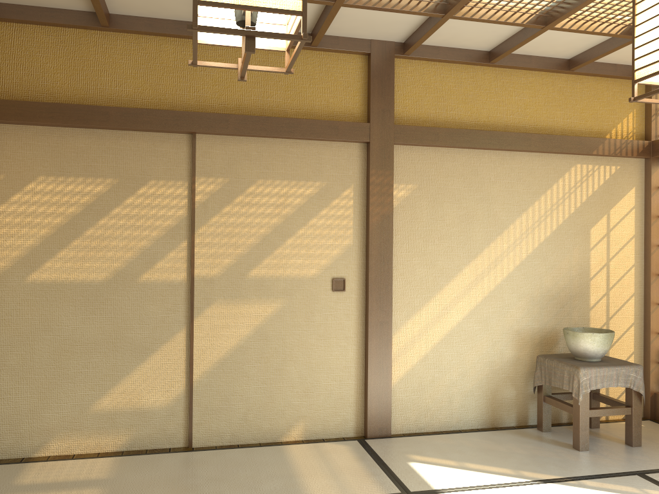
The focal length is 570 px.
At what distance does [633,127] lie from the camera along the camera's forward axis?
16.1 feet

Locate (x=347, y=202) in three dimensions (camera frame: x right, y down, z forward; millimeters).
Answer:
(139, -334, 4321)

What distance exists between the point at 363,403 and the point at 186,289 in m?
1.58

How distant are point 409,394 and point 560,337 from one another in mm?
1383

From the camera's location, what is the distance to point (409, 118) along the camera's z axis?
4.43 m

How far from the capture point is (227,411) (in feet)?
13.5

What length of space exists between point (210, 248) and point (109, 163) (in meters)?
0.91

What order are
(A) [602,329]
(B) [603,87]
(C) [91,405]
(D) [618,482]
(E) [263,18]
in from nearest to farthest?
(E) [263,18], (D) [618,482], (C) [91,405], (A) [602,329], (B) [603,87]

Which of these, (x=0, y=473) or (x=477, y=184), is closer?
(x=0, y=473)

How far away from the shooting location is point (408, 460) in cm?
382

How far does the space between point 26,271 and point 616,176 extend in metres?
4.66

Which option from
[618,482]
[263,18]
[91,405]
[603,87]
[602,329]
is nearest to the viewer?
[263,18]

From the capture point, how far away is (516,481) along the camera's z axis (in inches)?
137

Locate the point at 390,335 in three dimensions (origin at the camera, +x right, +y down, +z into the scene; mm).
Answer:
(459, 668, 4307)

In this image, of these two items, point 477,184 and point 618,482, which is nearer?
point 618,482

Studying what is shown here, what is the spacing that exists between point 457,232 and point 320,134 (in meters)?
1.34

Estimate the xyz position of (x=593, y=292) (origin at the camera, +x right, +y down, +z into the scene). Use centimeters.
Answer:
(222, 39, 480)

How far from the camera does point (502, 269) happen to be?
4608mm

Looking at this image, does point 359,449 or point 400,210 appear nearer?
point 359,449

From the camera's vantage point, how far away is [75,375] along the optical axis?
3898mm

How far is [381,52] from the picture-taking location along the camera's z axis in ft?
14.1

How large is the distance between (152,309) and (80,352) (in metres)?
0.55

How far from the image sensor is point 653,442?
4232mm
